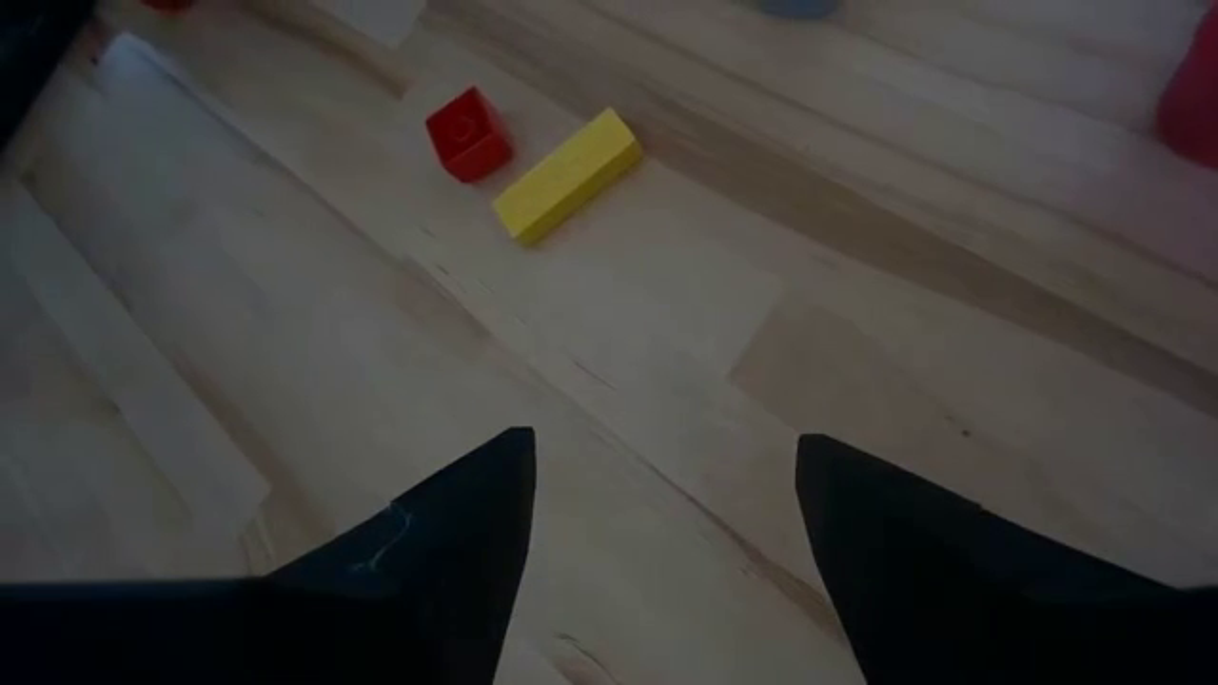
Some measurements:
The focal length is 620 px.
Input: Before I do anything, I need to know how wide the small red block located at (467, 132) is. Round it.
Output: Around 4 centimeters across.
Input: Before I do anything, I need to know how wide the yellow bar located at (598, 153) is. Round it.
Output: Probably around 3 centimeters.
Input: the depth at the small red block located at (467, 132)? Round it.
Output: 30 centimeters or so.
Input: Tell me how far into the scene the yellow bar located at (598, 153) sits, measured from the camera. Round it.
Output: I'd estimate 28 centimeters.
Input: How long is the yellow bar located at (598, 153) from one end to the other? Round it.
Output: Around 7 centimeters, longest side.
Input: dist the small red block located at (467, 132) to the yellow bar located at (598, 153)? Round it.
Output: ~7 centimeters
